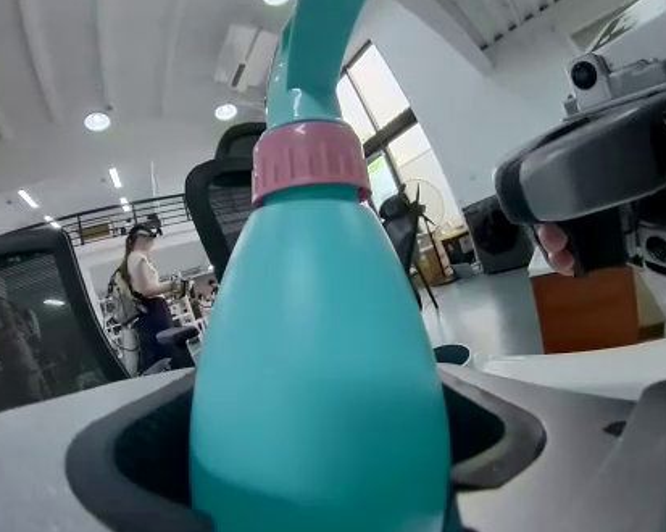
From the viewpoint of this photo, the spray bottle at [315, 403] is 0.06 metres away.
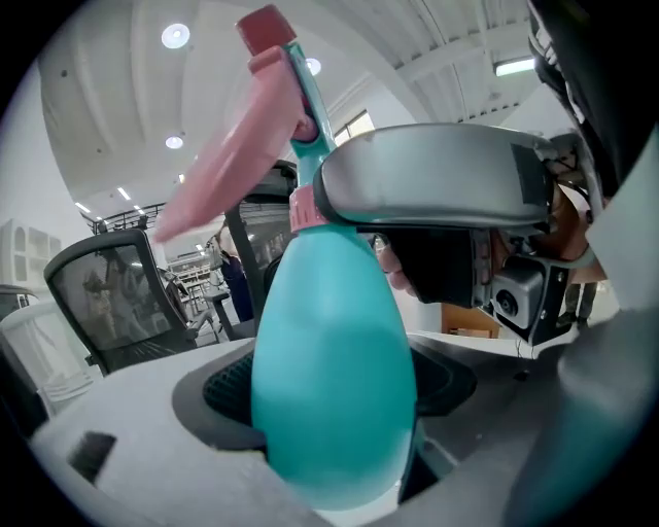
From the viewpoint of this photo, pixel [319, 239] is 0.08 metres away.
